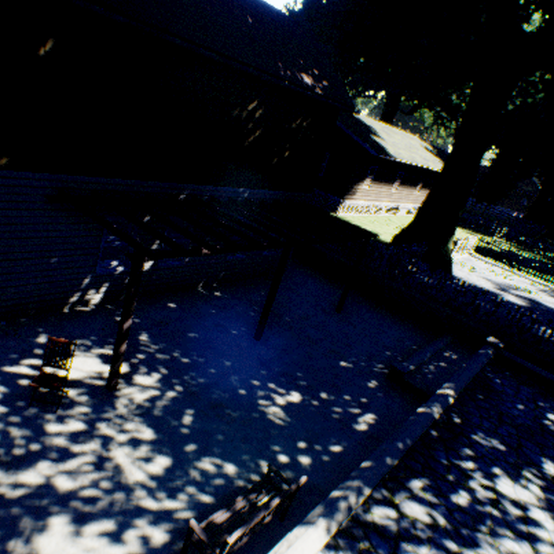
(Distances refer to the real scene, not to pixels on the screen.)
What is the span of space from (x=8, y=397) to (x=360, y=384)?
8462mm

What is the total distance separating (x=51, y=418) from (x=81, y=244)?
437cm

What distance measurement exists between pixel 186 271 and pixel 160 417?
237 inches

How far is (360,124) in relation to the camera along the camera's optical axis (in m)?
32.2

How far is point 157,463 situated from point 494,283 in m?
21.7

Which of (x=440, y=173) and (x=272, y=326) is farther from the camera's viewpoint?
(x=440, y=173)

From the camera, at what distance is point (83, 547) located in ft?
19.1

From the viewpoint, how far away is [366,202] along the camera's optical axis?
31796mm

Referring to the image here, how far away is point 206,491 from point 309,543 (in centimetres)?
239

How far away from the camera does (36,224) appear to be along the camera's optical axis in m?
9.18

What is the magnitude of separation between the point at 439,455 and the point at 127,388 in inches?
245

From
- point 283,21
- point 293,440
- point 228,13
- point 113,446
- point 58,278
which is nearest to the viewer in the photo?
point 113,446

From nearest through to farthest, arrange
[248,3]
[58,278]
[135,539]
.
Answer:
1. [135,539]
2. [58,278]
3. [248,3]

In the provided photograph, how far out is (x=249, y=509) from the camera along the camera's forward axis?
6731 millimetres

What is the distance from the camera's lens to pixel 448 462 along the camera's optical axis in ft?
28.2

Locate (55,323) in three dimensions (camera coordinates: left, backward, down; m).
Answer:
(5.32, -10.13, 1.10)

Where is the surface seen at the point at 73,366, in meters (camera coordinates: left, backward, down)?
(4.32, -8.99, 1.87)

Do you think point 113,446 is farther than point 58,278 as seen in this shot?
No

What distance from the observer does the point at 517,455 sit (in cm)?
959

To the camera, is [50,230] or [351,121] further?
[351,121]

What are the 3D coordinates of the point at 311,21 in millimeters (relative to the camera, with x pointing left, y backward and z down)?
(-5068, -67679, -39788)

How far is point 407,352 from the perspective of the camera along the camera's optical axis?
49.7 feet

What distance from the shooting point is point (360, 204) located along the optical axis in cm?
3168
